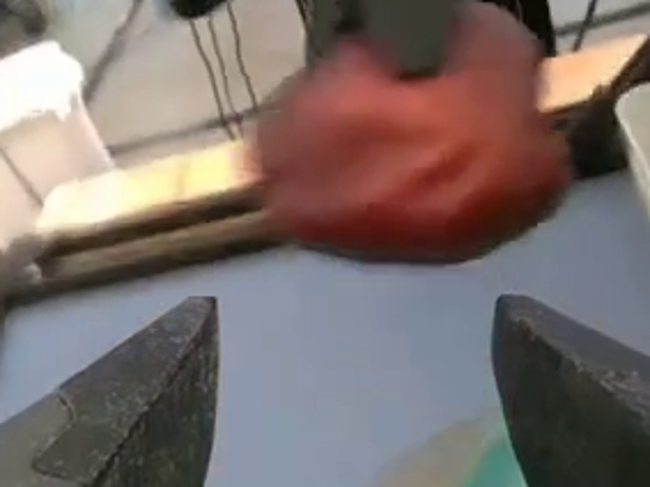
Pixel <618, 414> — depth? (in inches) Return JSON.

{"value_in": 3.1}

Between pixel <235, 364> and pixel <113, 219>, which is at greater depth? Return JSON.

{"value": "pixel <113, 219>"}

What's farther from the viewpoint: pixel <529, 288> or pixel <205, 285>? Return JSON.

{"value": "pixel <205, 285>"}

From the camera, how far is pixel <159, 405>? (in inches) Return JSON.

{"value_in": 2.8}

Say the depth of pixel <393, 31>. (in inches) Return JSON.

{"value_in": 6.5}

